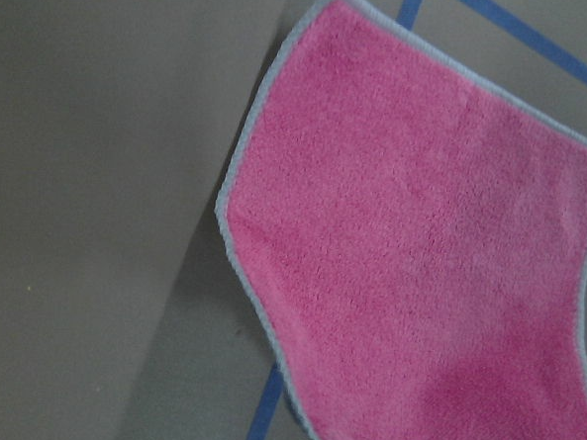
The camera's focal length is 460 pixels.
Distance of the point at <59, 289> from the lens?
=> It's 202 mm away.
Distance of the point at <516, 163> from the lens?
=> It's 276 mm away.
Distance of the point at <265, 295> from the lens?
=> It's 222 mm away.
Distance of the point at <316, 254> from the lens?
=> It's 235 mm away.
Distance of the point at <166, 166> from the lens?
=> It's 210 mm away.
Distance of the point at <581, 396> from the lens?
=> It's 307 mm away.
